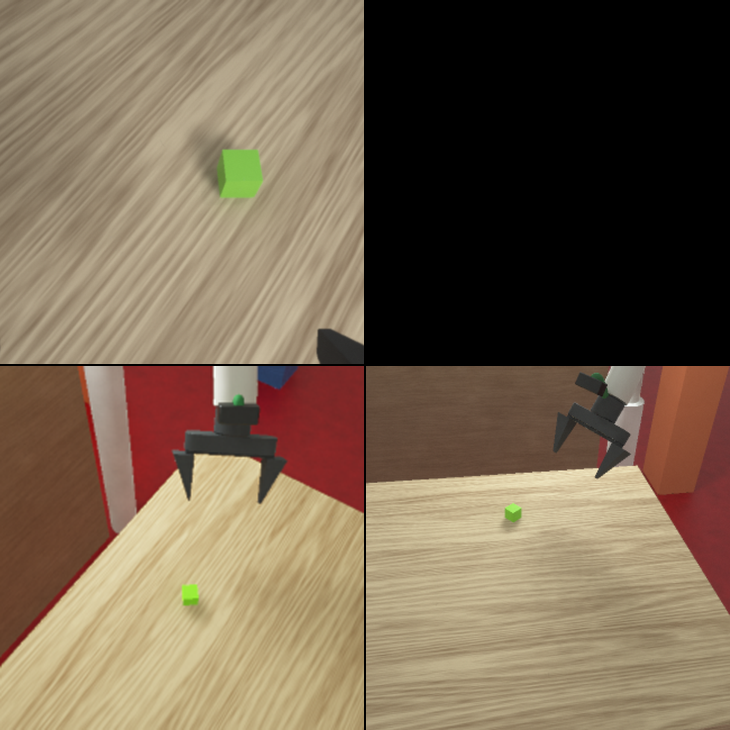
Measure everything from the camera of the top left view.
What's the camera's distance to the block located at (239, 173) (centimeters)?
Around 25.6 cm.
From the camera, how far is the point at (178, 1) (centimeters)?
36.5 cm, roughly.
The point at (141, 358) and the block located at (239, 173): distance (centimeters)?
It's about 12.5 cm.
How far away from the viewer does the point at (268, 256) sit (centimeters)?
Looks like 25.7 cm.
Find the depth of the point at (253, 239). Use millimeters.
Its depth is about 261 mm.
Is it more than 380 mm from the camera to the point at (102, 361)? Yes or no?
no
